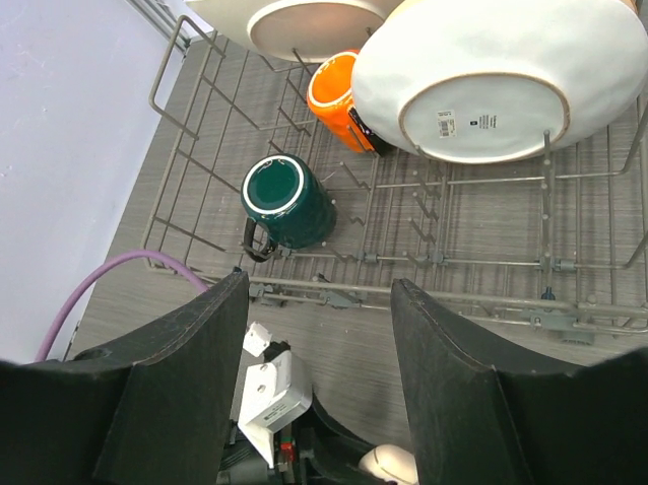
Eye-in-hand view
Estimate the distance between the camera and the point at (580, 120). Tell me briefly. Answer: The depth is 28.5 cm.
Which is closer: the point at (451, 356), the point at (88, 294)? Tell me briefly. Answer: It's the point at (451, 356).
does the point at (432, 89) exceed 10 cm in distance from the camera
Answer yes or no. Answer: Yes
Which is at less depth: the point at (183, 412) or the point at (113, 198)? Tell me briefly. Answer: The point at (183, 412) is the nearer one.
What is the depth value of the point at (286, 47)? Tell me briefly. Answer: 47.8 cm from the camera.
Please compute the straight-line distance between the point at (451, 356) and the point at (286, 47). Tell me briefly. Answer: Approximately 48.1 cm.
